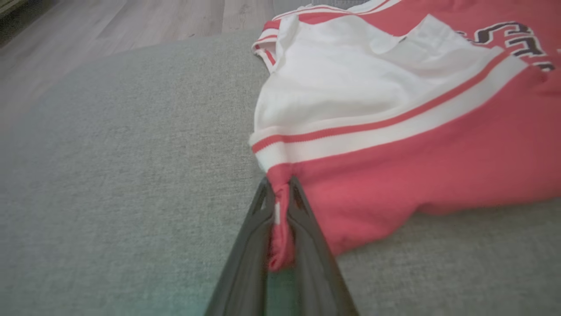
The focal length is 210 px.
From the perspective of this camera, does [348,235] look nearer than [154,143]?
Yes

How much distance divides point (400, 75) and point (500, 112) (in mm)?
49

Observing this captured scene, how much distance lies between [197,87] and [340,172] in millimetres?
126

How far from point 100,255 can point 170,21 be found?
143.9 cm

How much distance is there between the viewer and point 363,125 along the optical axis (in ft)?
0.337

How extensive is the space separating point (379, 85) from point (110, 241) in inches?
6.03

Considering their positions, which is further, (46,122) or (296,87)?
(46,122)

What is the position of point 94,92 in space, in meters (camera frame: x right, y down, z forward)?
(-0.163, -0.066, 0.182)

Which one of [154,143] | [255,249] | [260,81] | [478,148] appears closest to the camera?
[255,249]

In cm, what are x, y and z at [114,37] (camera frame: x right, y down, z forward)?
(-88.5, -69.5, 110.0)

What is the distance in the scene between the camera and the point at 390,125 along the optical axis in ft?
0.327

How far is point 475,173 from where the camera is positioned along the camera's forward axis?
86mm

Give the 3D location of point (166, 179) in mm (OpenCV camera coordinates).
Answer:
(-60, 6, 112)

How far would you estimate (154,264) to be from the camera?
0.291ft

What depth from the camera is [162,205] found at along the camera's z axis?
0.104 m

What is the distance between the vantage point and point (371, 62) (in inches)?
4.85

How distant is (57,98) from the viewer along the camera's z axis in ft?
0.628

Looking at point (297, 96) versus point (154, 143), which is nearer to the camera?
point (297, 96)

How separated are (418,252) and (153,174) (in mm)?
130

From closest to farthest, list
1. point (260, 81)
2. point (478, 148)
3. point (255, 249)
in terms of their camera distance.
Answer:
point (255, 249) < point (478, 148) < point (260, 81)

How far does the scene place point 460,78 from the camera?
0.338 feet

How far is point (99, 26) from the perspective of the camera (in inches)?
47.66

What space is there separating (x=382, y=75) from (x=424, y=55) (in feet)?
0.106
